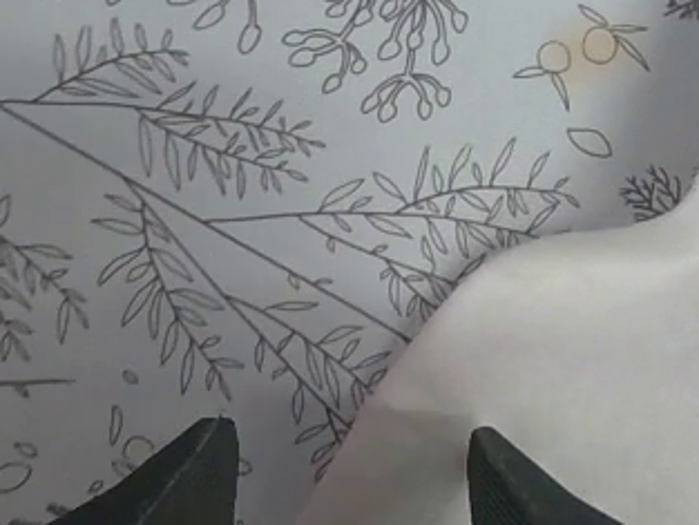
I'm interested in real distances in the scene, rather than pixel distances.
Please compute the straight-line distance between the spot at <420, 275> and the spot at <289, 242>. A rough figure will do.
25 millimetres
What's the depth to the spot at <289, 242>? A rough figure will do.
158 millimetres
What's the camera depth reading for the spot at <644, 280>? A rough figure will do.
163 millimetres
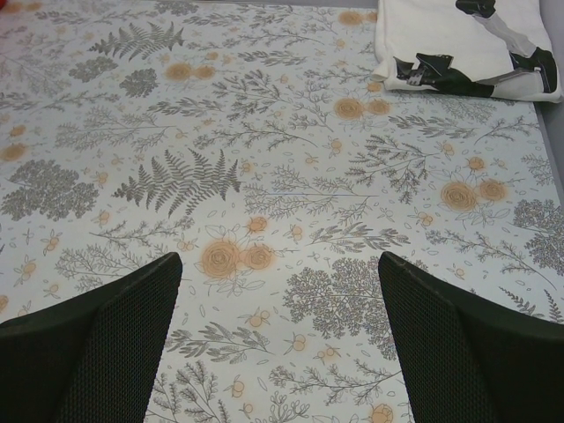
Please compute the straight-line distance between the spot at <330, 316> and the spot at <393, 179>. A rough figure will do.
180 millimetres
What's the depth to the spot at <330, 316>? A rough figure will do.
340 millimetres
What's the camera depth reading for the spot at <324, 328>? A rough figure will do.
335 millimetres
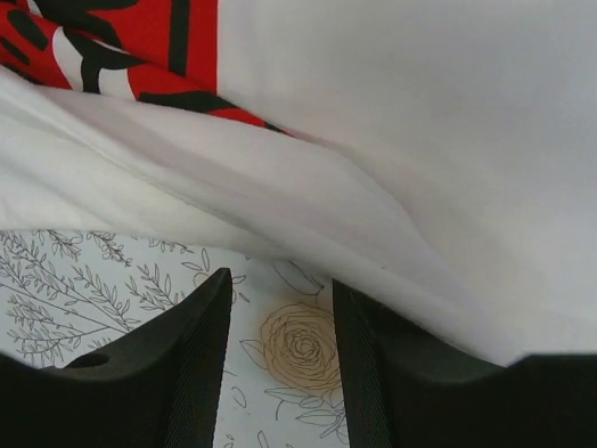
Please compute the straight-line distance between the spot at <24, 54> and the spot at <579, 141>. A rough figure will do.
187 millimetres
What's the depth to the spot at <24, 54>? A rough figure will do.
161 millimetres
What's the camera depth reading for the spot at <422, 274>? A rough figure will do.
138 millimetres
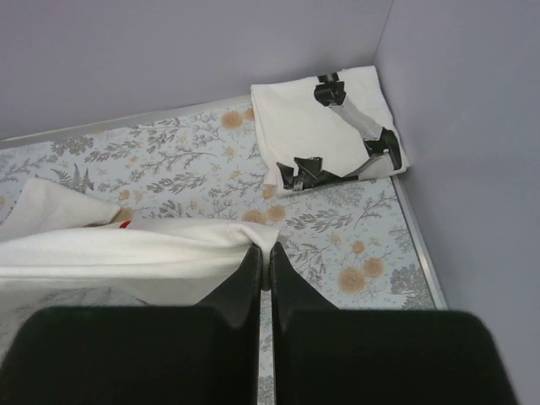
Please compute the straight-line distance between the spot at <191, 15> and the spot at <456, 110>. A rough figure will do.
390 millimetres
What's the depth to the spot at <525, 165>? A rough figure will do.
329 millimetres
What's the camera depth reading for the spot at <261, 74>? A rough figure will do.
611 millimetres
